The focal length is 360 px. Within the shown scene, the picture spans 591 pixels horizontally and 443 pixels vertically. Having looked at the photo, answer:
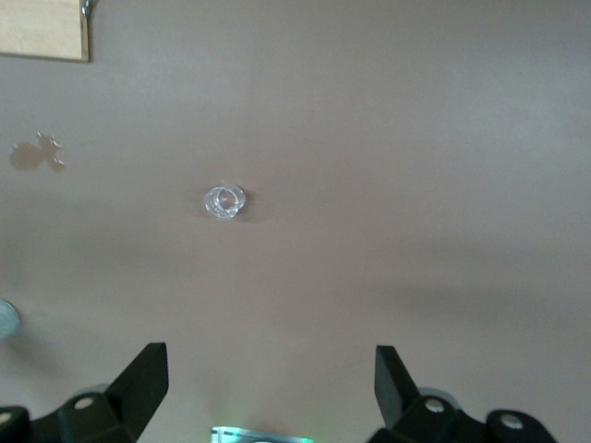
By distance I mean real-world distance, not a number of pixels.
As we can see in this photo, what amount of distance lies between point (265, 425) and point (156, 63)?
656mm

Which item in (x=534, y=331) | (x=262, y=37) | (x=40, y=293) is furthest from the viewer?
(x=40, y=293)

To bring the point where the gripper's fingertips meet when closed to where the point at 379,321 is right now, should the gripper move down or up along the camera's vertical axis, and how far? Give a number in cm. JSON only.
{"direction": "down", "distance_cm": 10.9}

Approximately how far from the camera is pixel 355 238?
0.578 metres

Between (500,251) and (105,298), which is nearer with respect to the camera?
(500,251)

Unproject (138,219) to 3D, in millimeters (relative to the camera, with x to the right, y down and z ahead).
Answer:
(-264, -7, 593)

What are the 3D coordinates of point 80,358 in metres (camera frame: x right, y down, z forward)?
(-0.405, 0.253, 0.661)

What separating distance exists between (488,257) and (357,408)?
0.356 meters

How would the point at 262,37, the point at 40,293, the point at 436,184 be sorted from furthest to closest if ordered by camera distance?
the point at 40,293 → the point at 436,184 → the point at 262,37

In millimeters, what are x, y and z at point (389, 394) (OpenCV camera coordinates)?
(33, 62, 129)

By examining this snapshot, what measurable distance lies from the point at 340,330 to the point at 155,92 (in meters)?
0.489

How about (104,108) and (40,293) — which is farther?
(40,293)

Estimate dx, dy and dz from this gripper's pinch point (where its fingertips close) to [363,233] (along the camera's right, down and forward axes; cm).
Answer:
(11.6, -4.2, 41.2)

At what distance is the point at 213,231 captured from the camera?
58.9 centimetres

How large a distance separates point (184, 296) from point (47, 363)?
0.310 m

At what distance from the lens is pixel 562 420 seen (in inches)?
24.86

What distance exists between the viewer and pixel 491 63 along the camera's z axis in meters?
0.507

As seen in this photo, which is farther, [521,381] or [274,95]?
[521,381]

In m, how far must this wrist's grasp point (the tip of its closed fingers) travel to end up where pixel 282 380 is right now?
0.535

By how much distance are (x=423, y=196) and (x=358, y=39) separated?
0.251 m

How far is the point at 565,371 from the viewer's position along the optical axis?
609mm

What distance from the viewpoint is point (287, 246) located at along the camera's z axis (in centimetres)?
58.8

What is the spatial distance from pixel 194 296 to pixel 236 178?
0.221 metres

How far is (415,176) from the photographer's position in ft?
1.805

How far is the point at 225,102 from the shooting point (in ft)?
1.776

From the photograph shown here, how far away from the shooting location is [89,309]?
2.091 ft

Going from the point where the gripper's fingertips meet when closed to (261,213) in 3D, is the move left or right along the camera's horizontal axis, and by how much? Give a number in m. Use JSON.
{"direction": "left", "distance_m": 0.047}
